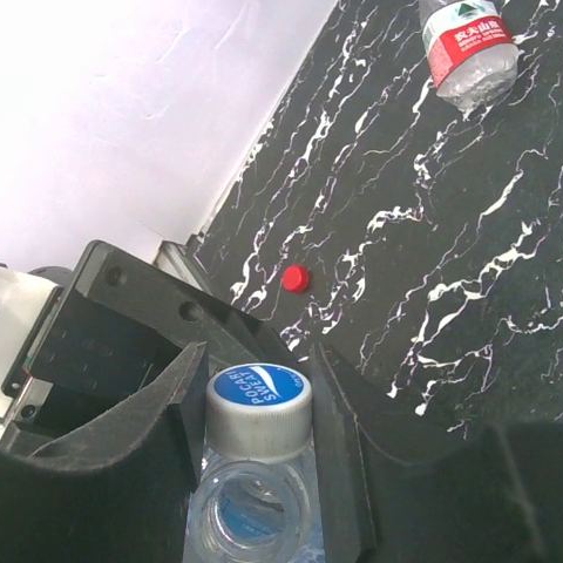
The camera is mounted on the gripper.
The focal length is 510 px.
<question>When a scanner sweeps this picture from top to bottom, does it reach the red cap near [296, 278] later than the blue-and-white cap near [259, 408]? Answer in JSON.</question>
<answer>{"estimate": "no"}</answer>
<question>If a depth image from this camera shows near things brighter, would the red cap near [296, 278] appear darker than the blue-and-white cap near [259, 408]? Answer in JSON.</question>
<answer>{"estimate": "yes"}</answer>
